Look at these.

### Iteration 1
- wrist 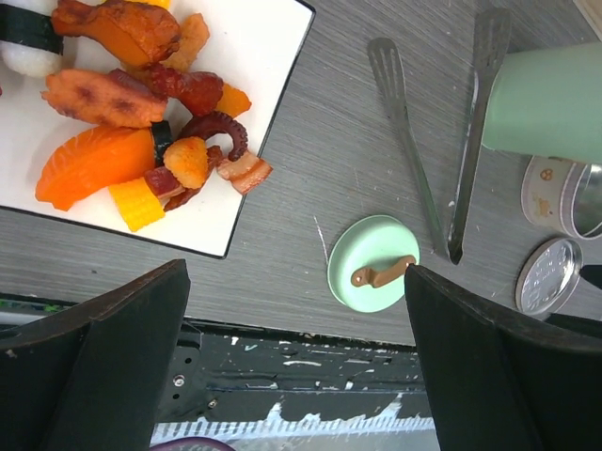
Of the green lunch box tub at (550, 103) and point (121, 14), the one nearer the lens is point (121, 14).
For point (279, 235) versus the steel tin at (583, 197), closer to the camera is point (279, 235).

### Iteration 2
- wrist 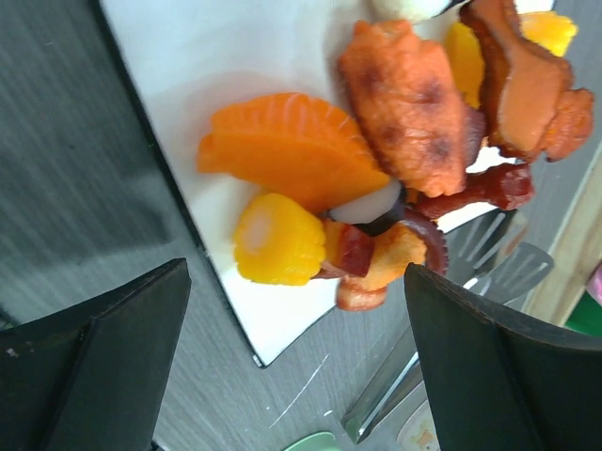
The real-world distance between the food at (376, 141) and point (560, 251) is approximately 43.3 centimeters.
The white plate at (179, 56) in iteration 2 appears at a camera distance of 11.2 centimeters.
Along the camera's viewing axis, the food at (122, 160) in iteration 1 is 25.1 centimeters out.

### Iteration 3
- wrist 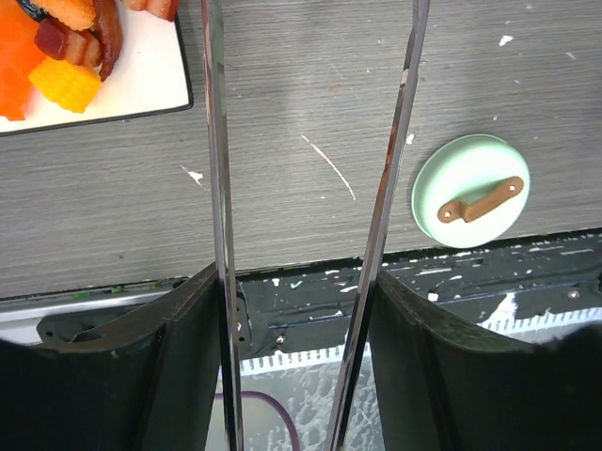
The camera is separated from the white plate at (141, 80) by 26.0 centimeters.
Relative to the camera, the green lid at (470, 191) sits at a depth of 32.9 centimeters.
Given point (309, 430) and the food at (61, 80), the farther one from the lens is point (309, 430).
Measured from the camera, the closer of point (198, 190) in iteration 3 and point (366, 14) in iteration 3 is point (366, 14) in iteration 3.
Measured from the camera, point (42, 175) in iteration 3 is 29.7 centimeters away.
